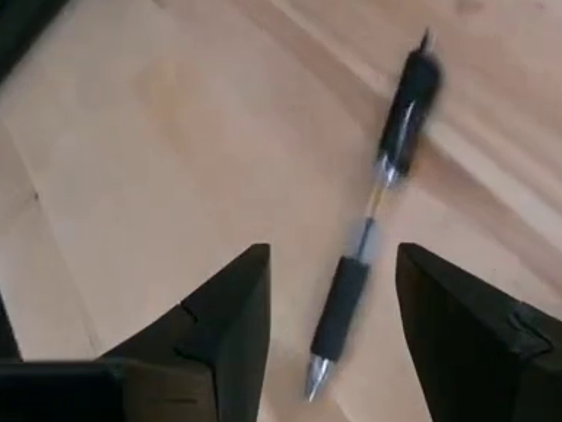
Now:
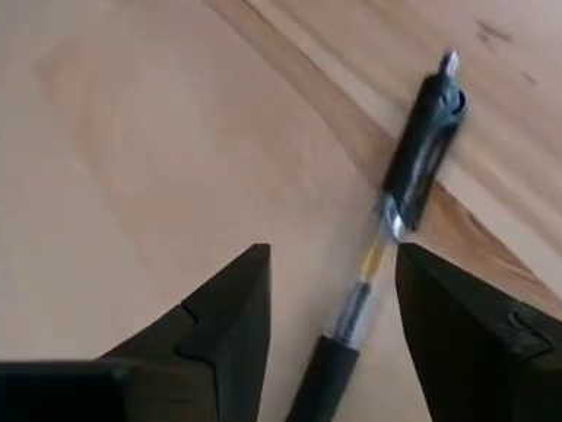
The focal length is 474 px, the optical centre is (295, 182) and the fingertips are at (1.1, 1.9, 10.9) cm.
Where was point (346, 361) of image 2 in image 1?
[360, 274]
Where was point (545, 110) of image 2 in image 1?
[509, 64]
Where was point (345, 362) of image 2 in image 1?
[359, 275]
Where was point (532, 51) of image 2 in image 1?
[499, 15]
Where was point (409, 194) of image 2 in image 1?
[397, 149]
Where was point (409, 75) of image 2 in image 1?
[400, 50]
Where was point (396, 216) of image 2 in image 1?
[390, 168]
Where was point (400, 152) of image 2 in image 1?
[390, 117]
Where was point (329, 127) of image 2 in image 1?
[342, 103]
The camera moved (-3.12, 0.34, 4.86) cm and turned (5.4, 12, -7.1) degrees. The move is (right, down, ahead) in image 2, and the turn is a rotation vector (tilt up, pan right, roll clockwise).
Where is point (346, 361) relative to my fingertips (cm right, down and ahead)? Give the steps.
Same point in image 1: (360, 274)
Lens distortion: small
Corrected for the turn = (360, 274) rotated by (-5.4, -12, 7.1) degrees = (246, 322)
Disparity in x = 246 - 346 = -100 px
Pixels from centre = 246 - 295 = -49 px
Depth = (focal length * move right - pixels from centre * move ahead) / disparity = (474 * (-3.12) - (-49) * 4.86) / (-100) = (-1478.88 - (-238.14)) / (-100) = -1240.74 / (-100) = 12.4 cm
Right of the camera = (x - centre x) * depth / focal length = (346 - 295) * 12.4 / 474 = 1.3 cm
Down from the camera = (y - centre y) * depth / focal length = (361 - 182) * 12.4 / 474 = 4.7 cm
From the fingertips = (right, down, depth) - fingertips = (1.3, 4.7, 12.4) - (1.1, 1.9, 10.9) = (0.2, 2.8, 1.5) cm
Between the fingers? no
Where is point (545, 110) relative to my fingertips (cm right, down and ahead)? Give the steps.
Same point in image 1: (509, 64)
Lens distortion: small
Corrected for the turn = (509, 64) rotated by (-5.4, -12, 7.1) degrees = (405, 136)
Disparity in x = 405 - 545 = -140 px
Pixels from centre = 405 - 295 = 110 px
Depth = (focal length * move right - pixels from centre * move ahead) / disparity = (474 * (-3.12) - 110 * 4.86) / (-140) = (-1478.88 - 534.6) / (-140) = -2013.48 / (-140) = 14.4 cm
Right of the camera = (x - centre x) * depth / focal length = (545 - 295) * 14.4 / 474 = 7.6 cm
Down from the camera = (y - centre y) * depth / focal length = (110 - 182) * 14.4 / 474 = -2.2 cm
From the fingertips = (right, down, depth) - fingertips = (7.6, -2.2, 14.4) - (1.1, 1.9, 10.9) = (6.5, -4.1, 3.5) cm
Between the fingers? no
